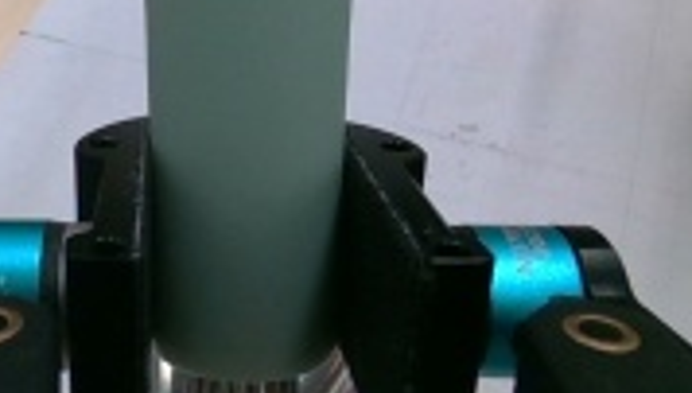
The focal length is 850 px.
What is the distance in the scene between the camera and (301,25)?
0.283ft

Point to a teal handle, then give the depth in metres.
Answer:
(250, 13), 0.084 metres

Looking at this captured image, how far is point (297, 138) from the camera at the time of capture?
0.295 ft

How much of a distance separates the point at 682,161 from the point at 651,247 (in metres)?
0.06

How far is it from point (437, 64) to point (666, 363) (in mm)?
467

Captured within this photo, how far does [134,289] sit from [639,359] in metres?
0.04

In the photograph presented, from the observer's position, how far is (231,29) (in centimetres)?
8.4

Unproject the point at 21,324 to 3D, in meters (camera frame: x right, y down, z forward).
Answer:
(-0.027, 0.011, 0.067)

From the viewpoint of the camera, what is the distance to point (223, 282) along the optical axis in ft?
0.30

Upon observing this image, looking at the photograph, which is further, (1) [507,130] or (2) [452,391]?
(1) [507,130]

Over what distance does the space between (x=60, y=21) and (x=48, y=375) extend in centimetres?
52.0

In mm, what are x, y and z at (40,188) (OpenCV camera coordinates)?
(-176, -4, 468)

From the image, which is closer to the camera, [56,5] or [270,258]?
[270,258]

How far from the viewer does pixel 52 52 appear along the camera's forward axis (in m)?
0.52

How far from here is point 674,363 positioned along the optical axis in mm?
73

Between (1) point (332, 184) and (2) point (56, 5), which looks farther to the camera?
(2) point (56, 5)

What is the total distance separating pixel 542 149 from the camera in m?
0.50

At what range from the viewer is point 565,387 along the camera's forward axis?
0.07 m
